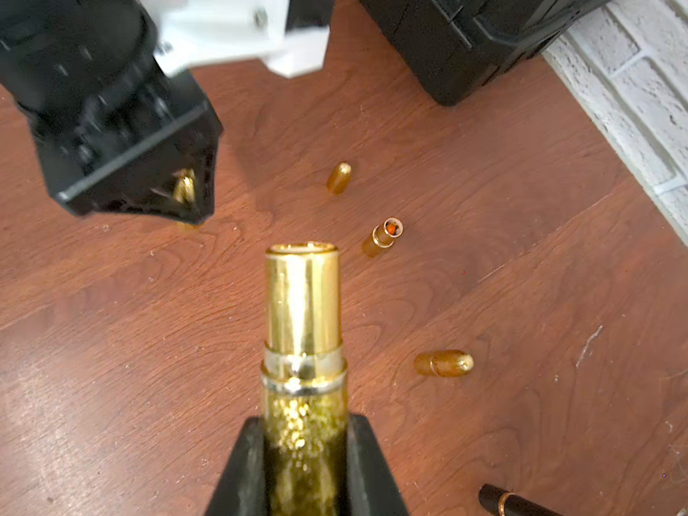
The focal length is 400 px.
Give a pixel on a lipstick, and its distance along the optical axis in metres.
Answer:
[304,320], 0.082 metres

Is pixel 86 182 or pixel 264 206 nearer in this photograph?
pixel 86 182

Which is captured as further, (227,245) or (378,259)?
(378,259)

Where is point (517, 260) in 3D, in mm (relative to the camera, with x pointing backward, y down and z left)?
(-425, 0, -173)

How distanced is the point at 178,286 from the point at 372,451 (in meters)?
0.294

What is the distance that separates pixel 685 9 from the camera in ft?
1.328

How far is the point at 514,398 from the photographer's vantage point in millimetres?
390

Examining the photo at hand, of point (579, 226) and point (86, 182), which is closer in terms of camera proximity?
point (86, 182)

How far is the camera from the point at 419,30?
0.402 metres

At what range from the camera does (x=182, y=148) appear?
6.00 inches

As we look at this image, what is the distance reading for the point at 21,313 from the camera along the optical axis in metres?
0.305

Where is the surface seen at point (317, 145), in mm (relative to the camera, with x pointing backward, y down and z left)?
(-401, -109, 28)

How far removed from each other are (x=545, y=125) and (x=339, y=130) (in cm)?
25.0

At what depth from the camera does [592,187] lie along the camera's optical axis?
1.544 feet

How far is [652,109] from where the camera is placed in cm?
47.2

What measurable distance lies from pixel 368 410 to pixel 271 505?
281mm

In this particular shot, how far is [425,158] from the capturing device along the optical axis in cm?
42.8

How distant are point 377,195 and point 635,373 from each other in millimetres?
296
